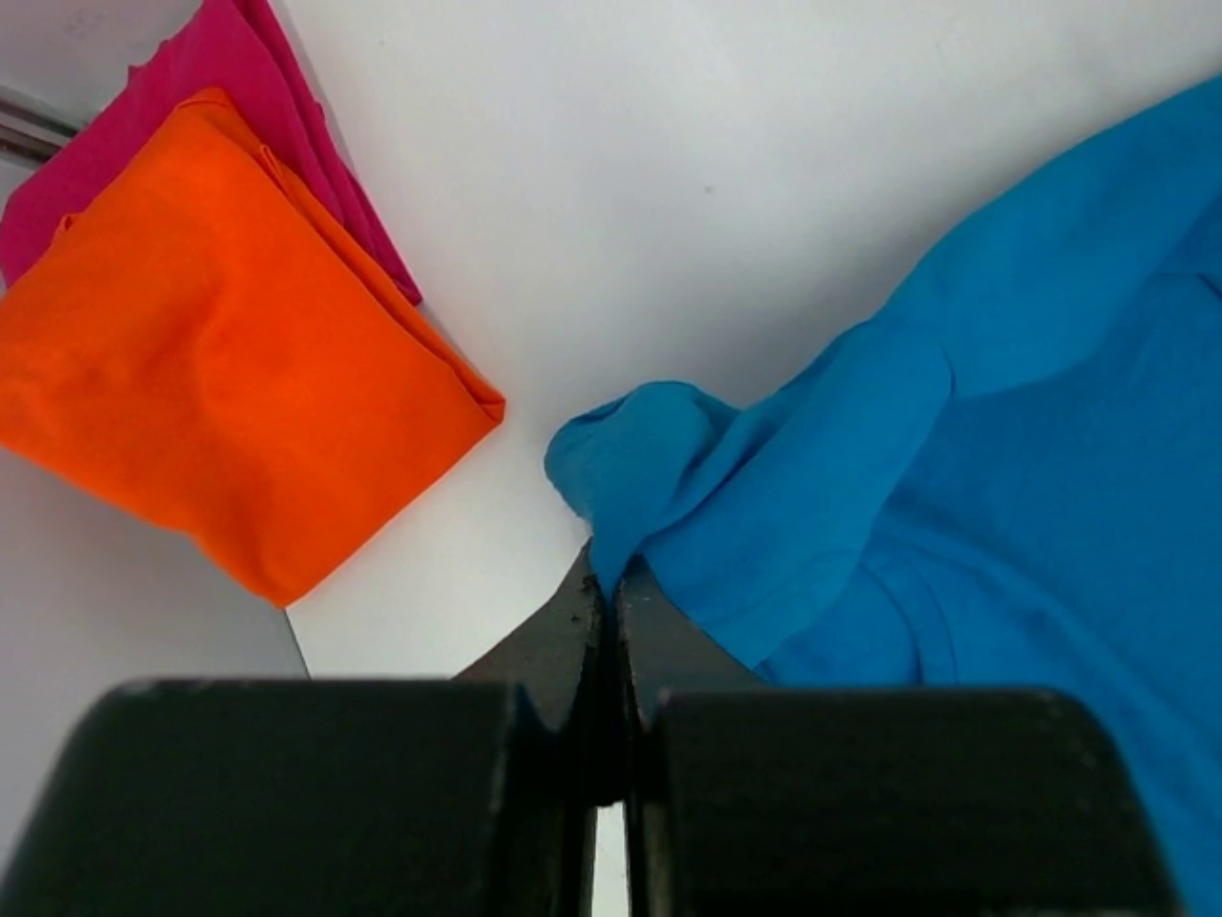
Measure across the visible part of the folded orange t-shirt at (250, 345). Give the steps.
True size ≈ 16.8 cm
Opposite edges: (91, 491), (360, 245)
Size in the image = √((360 - 91)² + (491 - 245)²) = 365 px
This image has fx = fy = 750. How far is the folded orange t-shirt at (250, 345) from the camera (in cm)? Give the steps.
Depth = focal length · true size / size in the image = 750 · 16.8 / 365 = 34.5 cm
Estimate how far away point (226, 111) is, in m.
0.366
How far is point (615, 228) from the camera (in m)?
0.362
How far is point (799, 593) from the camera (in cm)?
19.6
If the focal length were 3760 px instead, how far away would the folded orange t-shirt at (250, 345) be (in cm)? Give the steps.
Depth = focal length · true size / size in the image = 3760 · 16.8 / 365 = 173.1 cm
